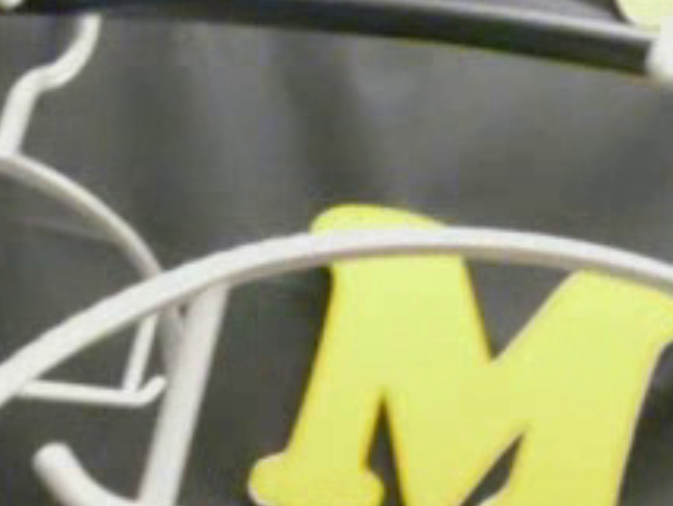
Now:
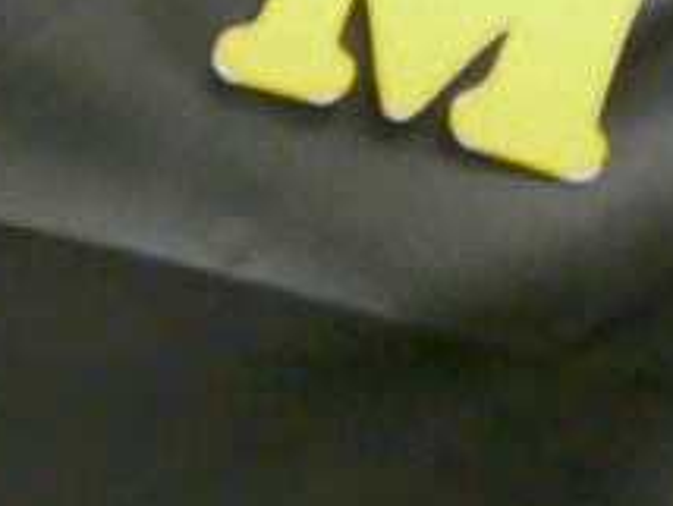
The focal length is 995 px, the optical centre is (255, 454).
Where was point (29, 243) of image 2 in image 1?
out of view
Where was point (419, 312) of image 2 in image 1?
out of view
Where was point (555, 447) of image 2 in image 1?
out of view
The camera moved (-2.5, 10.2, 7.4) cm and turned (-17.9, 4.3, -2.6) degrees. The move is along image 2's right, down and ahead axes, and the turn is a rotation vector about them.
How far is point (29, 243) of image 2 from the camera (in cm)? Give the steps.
Same point in image 1: out of view, so can't triangulate
Depth ≈ 64.2 cm
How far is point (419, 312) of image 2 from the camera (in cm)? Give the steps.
Same point in image 1: out of view, so can't triangulate
Depth ≈ 69.6 cm
